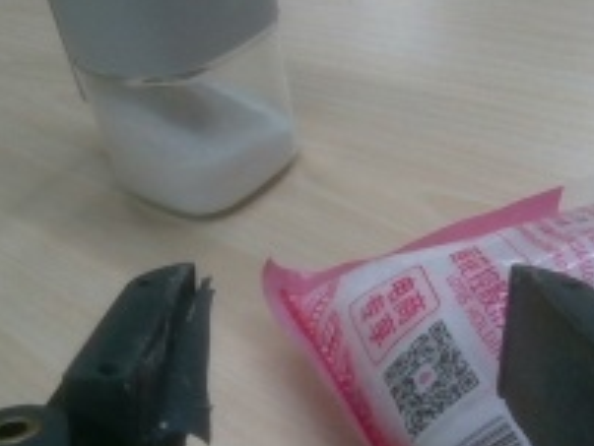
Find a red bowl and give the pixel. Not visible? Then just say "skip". skip
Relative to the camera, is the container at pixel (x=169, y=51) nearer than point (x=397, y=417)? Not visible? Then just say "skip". Nope.
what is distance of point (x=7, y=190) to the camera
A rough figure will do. 32 cm.
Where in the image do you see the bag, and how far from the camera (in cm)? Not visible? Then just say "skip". (x=465, y=367), 14 cm
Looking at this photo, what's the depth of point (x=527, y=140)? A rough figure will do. 29 cm.
